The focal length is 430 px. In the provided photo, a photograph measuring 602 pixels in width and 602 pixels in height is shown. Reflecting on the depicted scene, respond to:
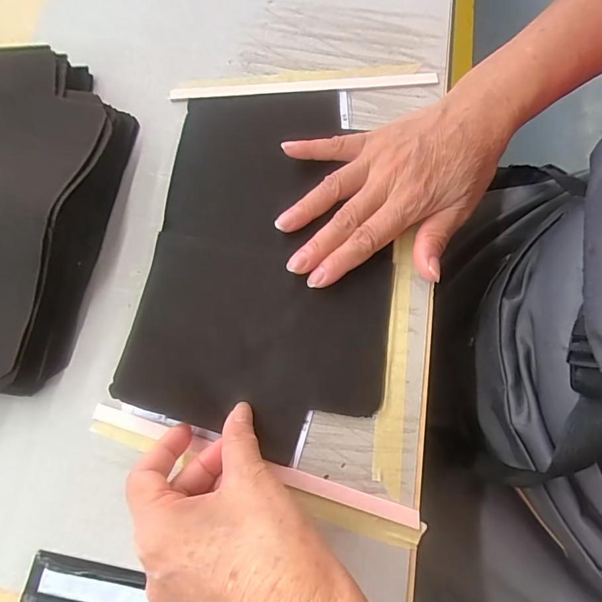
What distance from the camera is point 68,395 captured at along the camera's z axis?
0.288 m

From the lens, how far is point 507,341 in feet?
1.071

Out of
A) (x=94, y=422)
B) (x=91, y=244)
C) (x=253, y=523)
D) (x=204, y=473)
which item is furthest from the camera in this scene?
(x=91, y=244)

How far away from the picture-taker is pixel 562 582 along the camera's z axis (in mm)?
311

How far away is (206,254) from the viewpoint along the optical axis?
313mm

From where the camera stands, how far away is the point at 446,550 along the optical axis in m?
0.356

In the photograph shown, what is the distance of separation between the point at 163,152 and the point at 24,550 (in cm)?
29.0

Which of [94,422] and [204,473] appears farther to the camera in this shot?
[94,422]

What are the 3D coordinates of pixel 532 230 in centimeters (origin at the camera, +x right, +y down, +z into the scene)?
(22.1, -6.7, 40.7)

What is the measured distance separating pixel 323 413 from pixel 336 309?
7.1cm

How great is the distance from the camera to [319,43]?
36.5 cm

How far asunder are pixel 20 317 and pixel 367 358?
227 mm

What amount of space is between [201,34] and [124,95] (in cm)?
8.7

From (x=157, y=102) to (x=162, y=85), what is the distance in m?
0.016

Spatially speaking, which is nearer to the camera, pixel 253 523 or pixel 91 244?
pixel 253 523

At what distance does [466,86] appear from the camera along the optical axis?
0.291m

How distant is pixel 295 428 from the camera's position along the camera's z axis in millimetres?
277

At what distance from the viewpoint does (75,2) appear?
383mm

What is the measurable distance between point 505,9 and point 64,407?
159.4 cm

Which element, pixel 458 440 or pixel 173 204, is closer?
pixel 173 204

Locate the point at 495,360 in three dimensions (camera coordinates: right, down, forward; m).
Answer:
(0.149, 0.046, 0.328)

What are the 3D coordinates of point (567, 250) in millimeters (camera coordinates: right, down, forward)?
(192, -36, 306)

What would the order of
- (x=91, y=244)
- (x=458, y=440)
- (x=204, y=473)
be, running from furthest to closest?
(x=458, y=440)
(x=91, y=244)
(x=204, y=473)
